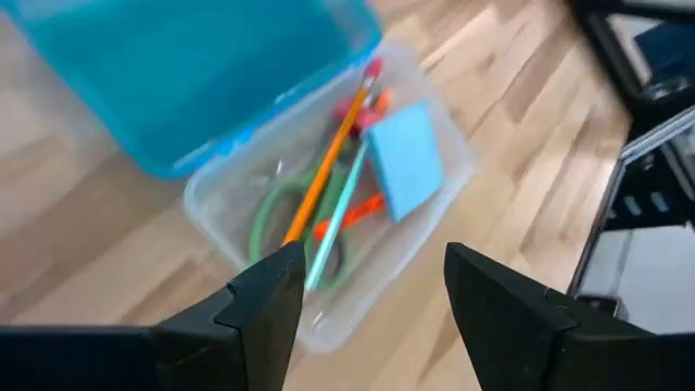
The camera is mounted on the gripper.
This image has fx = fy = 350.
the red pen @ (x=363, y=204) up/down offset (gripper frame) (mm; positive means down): 48
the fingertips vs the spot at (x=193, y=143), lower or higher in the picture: lower
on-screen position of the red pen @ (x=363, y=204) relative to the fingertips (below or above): above
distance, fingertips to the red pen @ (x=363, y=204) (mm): 179
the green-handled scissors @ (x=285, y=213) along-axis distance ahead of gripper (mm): 140
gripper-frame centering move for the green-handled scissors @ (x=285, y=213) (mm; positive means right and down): -58, 42
